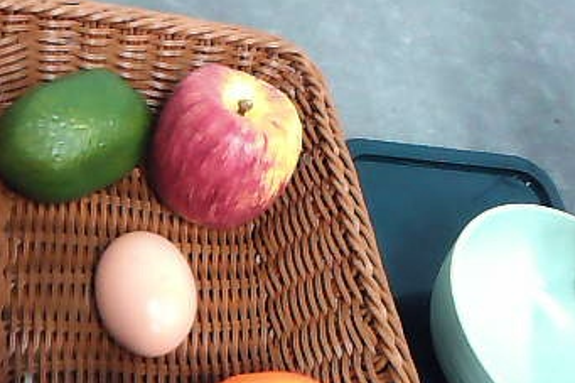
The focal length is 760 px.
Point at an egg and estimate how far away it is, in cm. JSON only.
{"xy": [147, 289], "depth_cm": 32.3}
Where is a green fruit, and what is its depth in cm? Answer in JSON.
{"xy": [71, 135], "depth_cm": 33.7}
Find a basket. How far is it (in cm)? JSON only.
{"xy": [292, 289], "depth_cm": 37.4}
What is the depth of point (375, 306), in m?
0.338
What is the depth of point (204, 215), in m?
0.368
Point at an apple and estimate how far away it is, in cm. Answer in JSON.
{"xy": [230, 129], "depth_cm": 34.3}
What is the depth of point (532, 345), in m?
0.431
